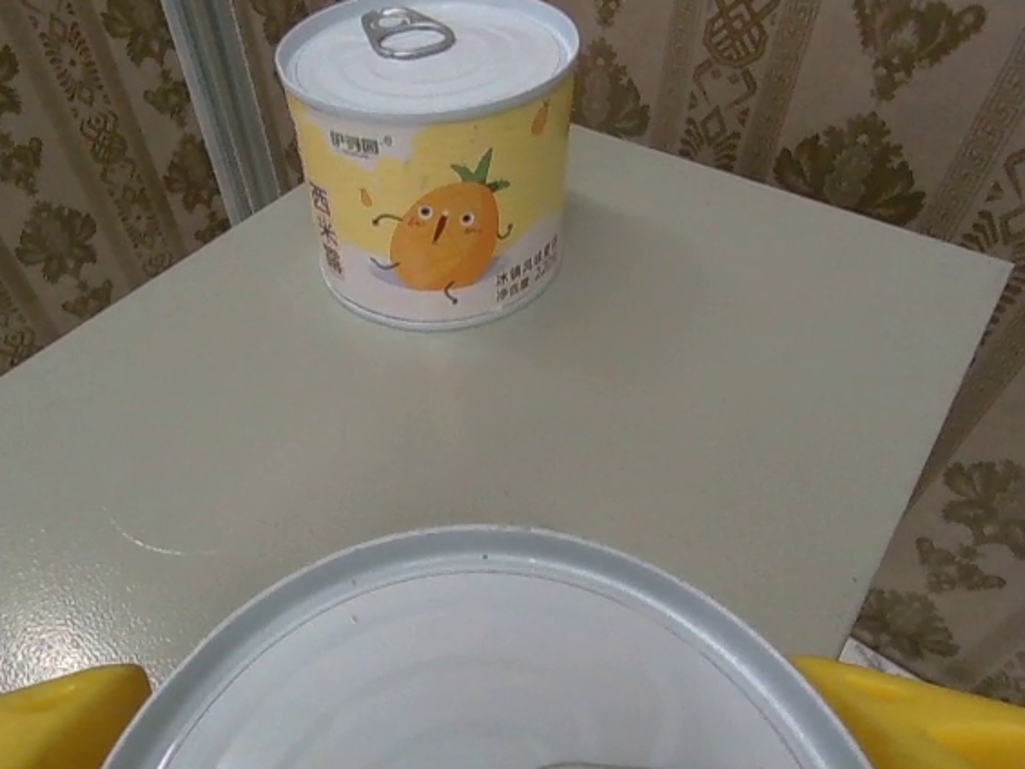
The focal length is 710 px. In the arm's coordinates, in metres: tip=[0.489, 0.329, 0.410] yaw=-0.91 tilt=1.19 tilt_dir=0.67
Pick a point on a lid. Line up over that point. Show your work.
Lid: at (354, 719)
Going straight down, the gripper lands at: (458, 693)
Gap right in the picture ≈ -0.011 m
Gap up in the picture ≈ -0.006 m
Picture right, in the arm's axes = (cos(yaw), sin(yaw)) = (cos(-0.91), sin(-0.91)) = (0.614, -0.790)
Picture up, in the arm's axes = (-sin(yaw), cos(yaw)) = (0.790, 0.614)
Move = gap right × picture right + gap up × picture up = -0.011 × (0.614, -0.790) + (-0.006) × (0.790, 0.614) = (-0.011, 0.005) m
New position = tip + move = (0.489, 0.329) + (-0.011, 0.005) = (0.478, 0.334) m
Distance to move = √((-0.011)² + 0.005²) = 0.012 m
Lined up before moving (within 0.02 m)? 0.012 < 0.02, so yes
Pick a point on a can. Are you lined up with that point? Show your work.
Can: at (430, 97)
Going straight down, the gripper lands at: (458, 693)
Gap right in the picture ≈ -0.003 m
Gap up in the picture ≈ 0.128 m
Picture right, in the arm's axes = (cos(yaw), sin(yaw)) = (cos(-0.91), sin(-0.91)) = (0.614, -0.790)
Picture up, in the arm's axes = (-sin(yaw), cos(yaw)) = (0.790, 0.614)
Move = gap right × picture right + gap up × picture up = -0.003 × (0.614, -0.790) + 0.128 × (0.790, 0.614) = (0.099, 0.081) m
New position = tip + move = (0.489, 0.329) + (0.099, 0.081) = (0.588, 0.410) m
Distance to move = √(0.099² + 0.081²) = 0.128 m
Lined up (within 0.02 m)? 0.128 ≥ 0.02, so no
